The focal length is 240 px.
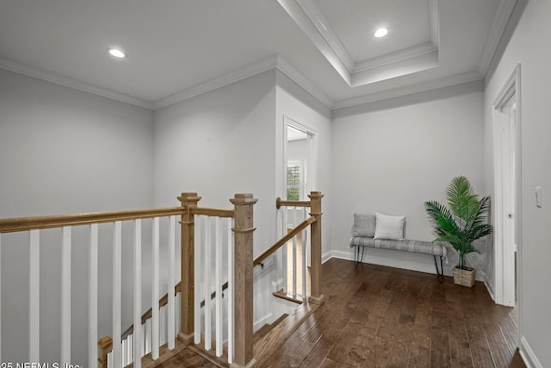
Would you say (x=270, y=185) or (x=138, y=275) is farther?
(x=270, y=185)

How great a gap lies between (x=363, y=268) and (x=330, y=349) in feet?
6.75

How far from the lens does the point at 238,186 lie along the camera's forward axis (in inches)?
133

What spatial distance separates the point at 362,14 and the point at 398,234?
2.85 m

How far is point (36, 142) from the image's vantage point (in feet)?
10.7

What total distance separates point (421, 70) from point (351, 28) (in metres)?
1.14

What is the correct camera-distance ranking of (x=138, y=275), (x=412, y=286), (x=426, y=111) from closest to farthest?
(x=138, y=275) < (x=412, y=286) < (x=426, y=111)

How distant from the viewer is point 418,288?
292 cm

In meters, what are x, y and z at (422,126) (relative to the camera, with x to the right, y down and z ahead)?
(2.18, -0.86, 3.59)

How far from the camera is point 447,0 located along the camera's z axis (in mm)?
2036

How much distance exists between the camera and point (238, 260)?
5.35 feet

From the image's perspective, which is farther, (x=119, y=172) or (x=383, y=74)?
(x=119, y=172)

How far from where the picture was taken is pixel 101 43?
2750mm

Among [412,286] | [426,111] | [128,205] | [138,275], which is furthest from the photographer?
[128,205]

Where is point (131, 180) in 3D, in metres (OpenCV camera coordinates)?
(-2.57, -0.06, 4.33)

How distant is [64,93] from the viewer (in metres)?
3.52

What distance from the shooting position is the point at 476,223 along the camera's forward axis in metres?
2.95

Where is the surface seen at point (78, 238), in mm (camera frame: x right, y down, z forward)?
(-2865, 801, 3520)

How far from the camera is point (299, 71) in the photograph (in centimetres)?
331

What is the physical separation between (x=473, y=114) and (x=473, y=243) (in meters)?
1.72

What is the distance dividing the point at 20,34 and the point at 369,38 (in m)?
3.88

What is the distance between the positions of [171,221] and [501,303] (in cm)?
332

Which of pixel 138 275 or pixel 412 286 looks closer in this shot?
pixel 138 275
